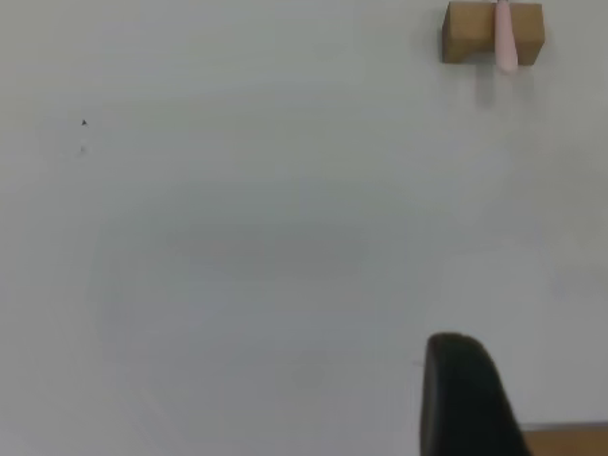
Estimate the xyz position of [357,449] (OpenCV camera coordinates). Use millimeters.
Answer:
(30, 123, 463)

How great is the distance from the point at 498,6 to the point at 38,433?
1.265ft

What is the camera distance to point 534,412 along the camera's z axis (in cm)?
47.2

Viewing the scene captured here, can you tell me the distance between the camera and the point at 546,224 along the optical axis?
0.520 m

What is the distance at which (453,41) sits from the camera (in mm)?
544

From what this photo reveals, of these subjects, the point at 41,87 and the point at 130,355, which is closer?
the point at 130,355

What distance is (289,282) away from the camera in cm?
50.4

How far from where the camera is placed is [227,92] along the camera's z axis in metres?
0.561

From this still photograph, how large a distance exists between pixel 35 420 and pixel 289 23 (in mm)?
313

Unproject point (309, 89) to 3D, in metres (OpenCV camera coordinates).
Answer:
(0.004, -0.095, 0.562)

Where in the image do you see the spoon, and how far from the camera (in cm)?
[504, 6], 53.7 cm

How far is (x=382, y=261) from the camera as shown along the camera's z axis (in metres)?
0.510

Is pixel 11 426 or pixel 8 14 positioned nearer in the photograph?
pixel 11 426

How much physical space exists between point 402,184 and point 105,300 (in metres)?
0.199

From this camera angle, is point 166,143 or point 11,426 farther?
point 166,143

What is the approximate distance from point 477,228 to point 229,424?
19.3 cm

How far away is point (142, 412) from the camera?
47.1 centimetres

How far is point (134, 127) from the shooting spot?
0.550m
